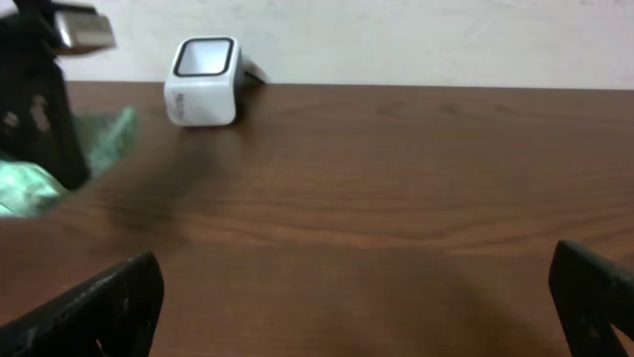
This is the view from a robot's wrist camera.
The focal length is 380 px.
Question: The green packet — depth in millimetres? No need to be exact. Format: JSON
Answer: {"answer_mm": 225}

